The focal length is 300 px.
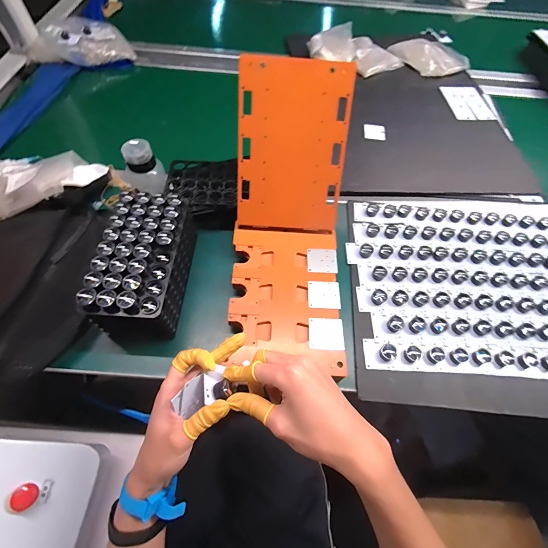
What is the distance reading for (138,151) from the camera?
46.1 centimetres

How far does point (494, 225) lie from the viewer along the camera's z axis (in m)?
0.560

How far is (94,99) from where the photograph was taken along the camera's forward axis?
77.3 centimetres

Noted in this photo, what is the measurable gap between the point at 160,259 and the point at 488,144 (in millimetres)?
748

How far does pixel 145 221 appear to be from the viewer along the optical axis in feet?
1.349

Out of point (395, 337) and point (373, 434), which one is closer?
point (373, 434)

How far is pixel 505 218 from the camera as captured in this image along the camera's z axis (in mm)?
557

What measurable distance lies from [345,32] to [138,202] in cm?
76.1

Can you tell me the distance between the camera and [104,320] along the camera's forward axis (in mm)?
416

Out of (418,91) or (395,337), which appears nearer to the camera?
(395,337)

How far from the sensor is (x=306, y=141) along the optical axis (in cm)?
44.1

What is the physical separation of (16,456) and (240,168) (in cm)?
50.5

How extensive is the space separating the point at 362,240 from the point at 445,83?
58.3 cm

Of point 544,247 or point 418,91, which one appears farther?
point 418,91

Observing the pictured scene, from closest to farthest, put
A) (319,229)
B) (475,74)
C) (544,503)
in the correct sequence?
(319,229) < (544,503) < (475,74)

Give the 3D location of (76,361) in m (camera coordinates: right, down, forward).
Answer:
(-0.272, 0.121, 0.410)

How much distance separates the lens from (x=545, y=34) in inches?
33.86

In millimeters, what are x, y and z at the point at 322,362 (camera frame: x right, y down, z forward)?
(65, 119, 397)

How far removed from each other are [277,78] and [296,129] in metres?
0.070

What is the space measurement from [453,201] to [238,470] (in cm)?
63.0

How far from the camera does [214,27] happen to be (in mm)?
1150

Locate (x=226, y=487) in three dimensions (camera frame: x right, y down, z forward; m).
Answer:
(-0.077, 0.350, 0.486)

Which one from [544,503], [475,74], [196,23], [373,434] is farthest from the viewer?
[196,23]
